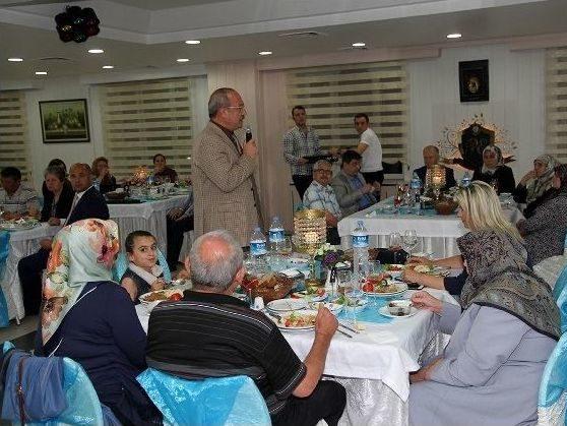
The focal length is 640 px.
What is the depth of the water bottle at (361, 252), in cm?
307.2
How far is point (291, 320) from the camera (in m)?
2.416
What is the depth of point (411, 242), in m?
3.420
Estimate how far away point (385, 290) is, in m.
2.749
